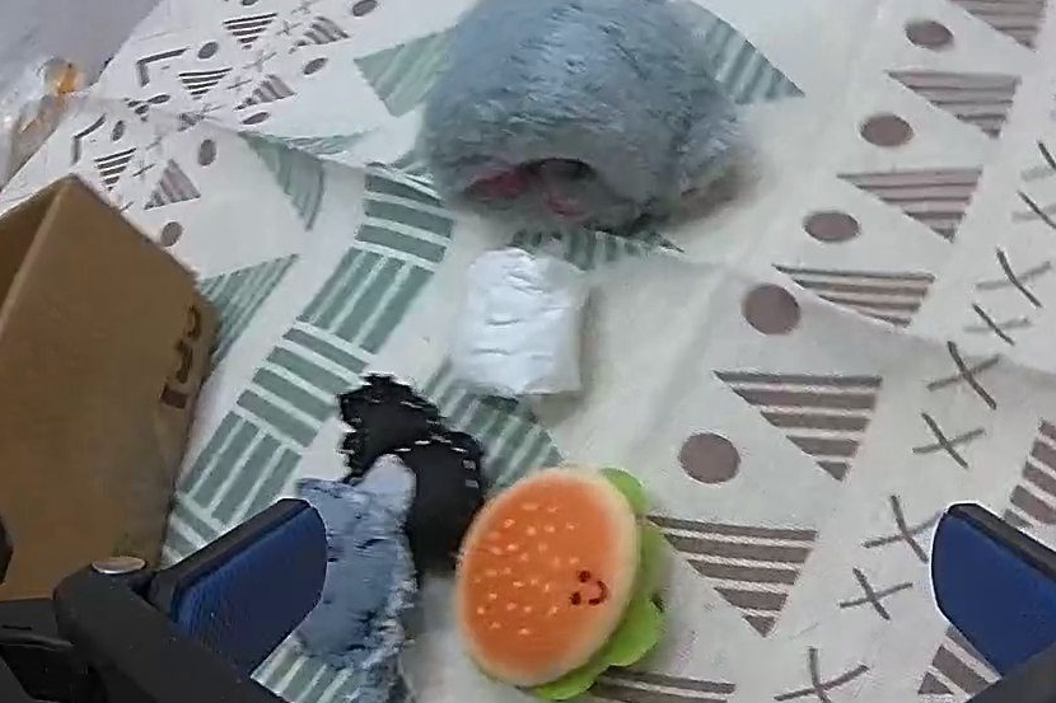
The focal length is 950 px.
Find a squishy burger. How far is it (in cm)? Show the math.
Position in the image: (561, 571)
Endpoints: (456, 576), (662, 591)
Span in the image = sqrt((662 - 456)^2 + (591 - 576)^2) = 207 px
Actual span: about 5.3 cm
Distance = focal length * actual span / span in the image = 950 * 5.3 / 207 = 24.3 cm
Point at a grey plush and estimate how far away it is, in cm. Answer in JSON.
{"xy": [578, 106], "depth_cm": 26.5}
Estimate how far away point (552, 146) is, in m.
0.27
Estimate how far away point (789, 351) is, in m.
0.27
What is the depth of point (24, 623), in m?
0.07
